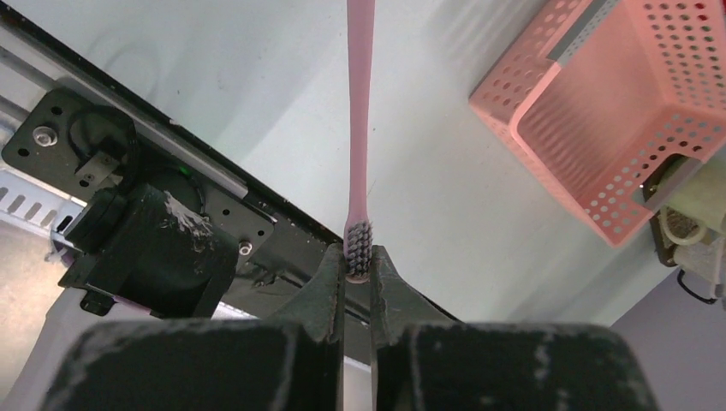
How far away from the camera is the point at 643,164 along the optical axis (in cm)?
48.6

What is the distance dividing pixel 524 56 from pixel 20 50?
0.391m

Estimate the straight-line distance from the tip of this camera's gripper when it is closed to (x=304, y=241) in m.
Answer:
0.252

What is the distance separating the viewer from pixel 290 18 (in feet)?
0.948

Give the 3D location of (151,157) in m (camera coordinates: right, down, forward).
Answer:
(-0.171, -0.038, 0.291)

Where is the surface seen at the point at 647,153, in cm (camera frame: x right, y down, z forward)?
(37.6, -7.0, 48.6)

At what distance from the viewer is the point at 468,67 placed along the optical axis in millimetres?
365

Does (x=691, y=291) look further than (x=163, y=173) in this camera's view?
Yes

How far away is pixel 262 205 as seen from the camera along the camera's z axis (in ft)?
1.171

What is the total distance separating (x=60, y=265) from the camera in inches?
12.44

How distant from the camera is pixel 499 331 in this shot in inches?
1.32

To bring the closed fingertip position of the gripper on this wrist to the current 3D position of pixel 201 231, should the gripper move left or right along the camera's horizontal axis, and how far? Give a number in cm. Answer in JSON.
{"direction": "left", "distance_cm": 9.6}

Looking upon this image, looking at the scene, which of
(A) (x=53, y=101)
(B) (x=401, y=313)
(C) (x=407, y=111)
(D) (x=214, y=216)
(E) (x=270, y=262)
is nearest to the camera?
(B) (x=401, y=313)

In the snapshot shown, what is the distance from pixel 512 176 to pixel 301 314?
1.421ft

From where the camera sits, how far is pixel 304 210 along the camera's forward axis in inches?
14.84

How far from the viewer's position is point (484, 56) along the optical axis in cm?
36.5

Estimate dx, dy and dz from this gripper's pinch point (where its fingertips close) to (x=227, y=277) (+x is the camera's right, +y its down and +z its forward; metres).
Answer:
(-0.083, 0.025, 0.075)

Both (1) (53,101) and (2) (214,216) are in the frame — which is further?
(2) (214,216)

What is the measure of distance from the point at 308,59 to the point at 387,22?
0.076m

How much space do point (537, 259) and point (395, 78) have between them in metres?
0.380

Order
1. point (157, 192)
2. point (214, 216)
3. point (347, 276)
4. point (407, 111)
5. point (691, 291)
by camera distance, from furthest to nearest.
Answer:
1. point (691, 291)
2. point (407, 111)
3. point (214, 216)
4. point (157, 192)
5. point (347, 276)

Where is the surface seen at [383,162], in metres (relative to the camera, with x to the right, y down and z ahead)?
(0.019, -0.045, 0.382)

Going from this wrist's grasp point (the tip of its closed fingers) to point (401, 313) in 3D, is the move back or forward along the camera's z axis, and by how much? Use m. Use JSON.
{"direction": "back", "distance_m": 0.071}

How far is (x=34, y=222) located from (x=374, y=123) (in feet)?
0.972

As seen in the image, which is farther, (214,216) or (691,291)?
(691,291)

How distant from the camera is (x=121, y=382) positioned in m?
0.031

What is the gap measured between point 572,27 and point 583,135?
0.208 metres
